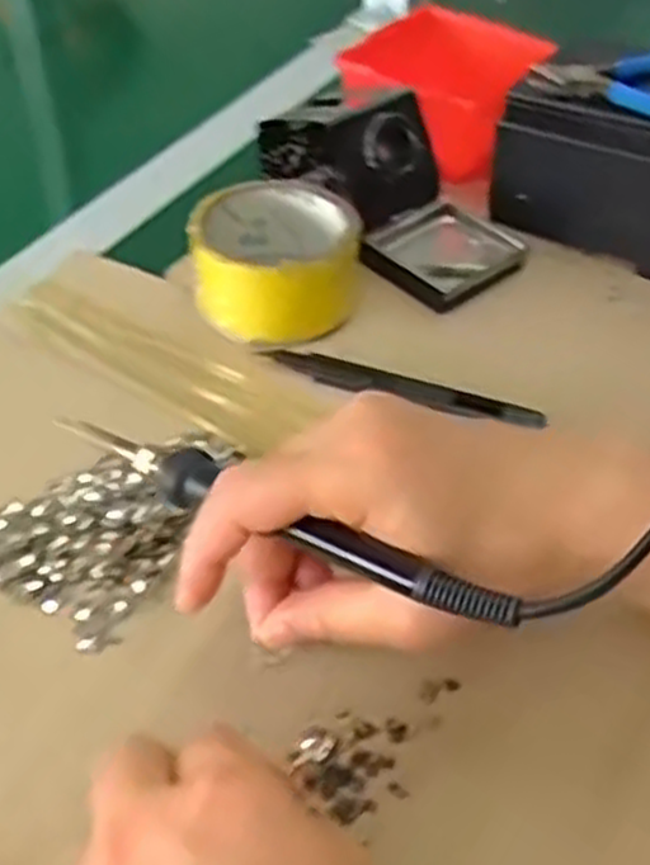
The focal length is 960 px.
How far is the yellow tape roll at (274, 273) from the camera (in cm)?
51.3
